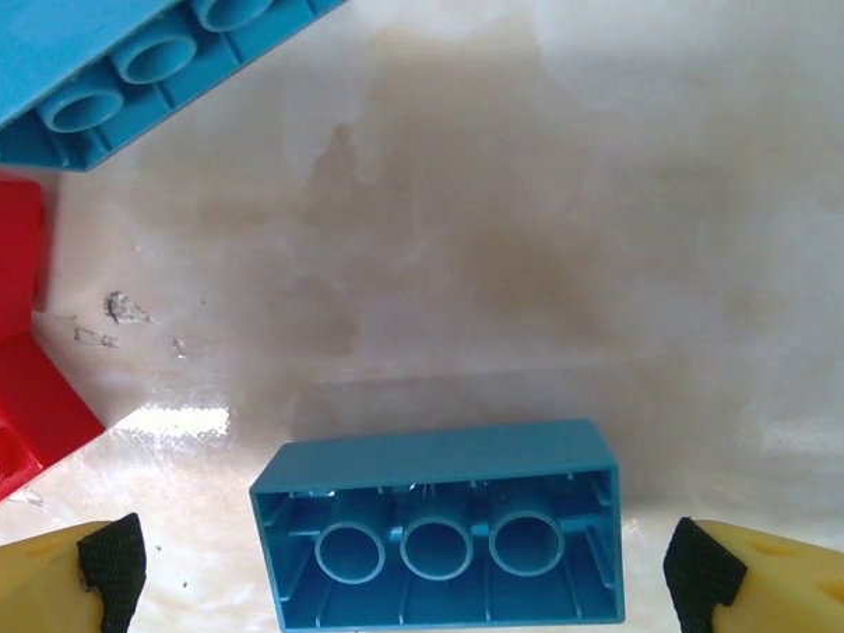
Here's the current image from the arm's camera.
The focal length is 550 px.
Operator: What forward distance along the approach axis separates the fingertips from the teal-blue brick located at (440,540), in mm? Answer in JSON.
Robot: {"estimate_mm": 8}
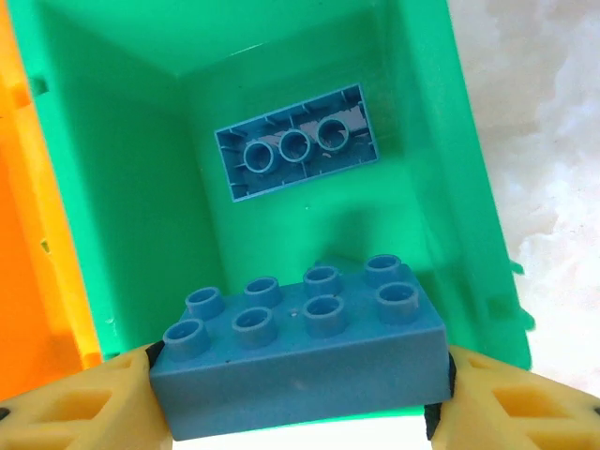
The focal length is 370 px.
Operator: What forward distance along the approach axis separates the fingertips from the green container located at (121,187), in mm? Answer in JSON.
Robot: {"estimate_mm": 52}
